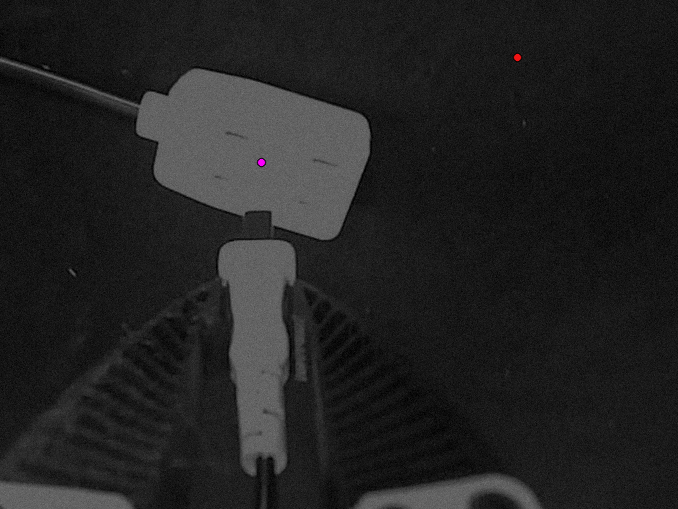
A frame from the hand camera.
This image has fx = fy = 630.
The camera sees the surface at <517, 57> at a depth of 16 centimetres.
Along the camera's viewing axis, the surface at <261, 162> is 15 centimetres out.
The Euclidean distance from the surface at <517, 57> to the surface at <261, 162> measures 7 centimetres.
